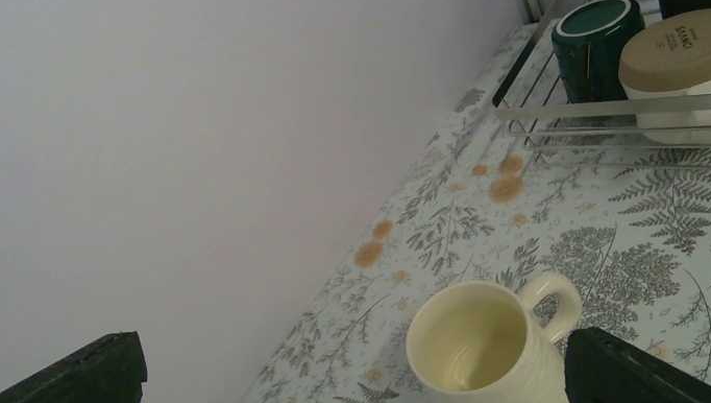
The surface at (425,157) sits 64.7 centimeters from the camera.
The surface at (283,137) sits 49.9 centimeters from the camera.
The surface at (175,69) sits 41.1 centimeters from the camera.
The surface at (47,346) sits 37.1 centimeters from the camera.
The surface at (46,70) sits 34.4 centimeters from the camera.
The surface at (177,24) sits 40.7 centimeters from the camera.
As far as I can tell, the surface at (210,349) is 47.3 centimeters from the camera.
